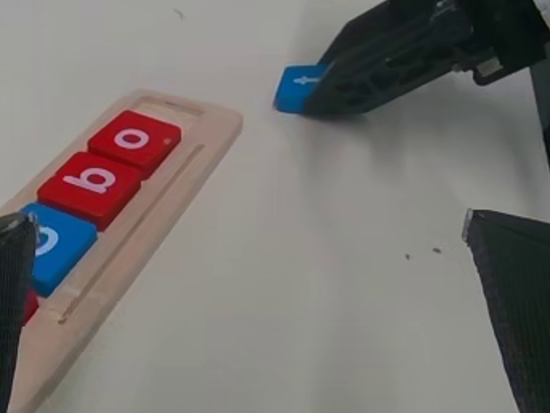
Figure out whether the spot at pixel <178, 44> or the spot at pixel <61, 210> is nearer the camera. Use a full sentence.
Of the spot at pixel <61, 210> and the spot at pixel <178, 44>, the camera is closer to the spot at pixel <61, 210>.
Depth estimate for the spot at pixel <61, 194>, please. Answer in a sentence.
The distance from the camera to the spot at pixel <61, 194> comes out to 23.3 cm.
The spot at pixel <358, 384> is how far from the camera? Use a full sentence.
Along the camera's viewing axis, the spot at pixel <358, 384> is 19.6 cm out.
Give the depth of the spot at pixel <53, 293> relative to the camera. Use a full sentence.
Judging by eye, the spot at pixel <53, 293> is 20.2 cm from the camera.
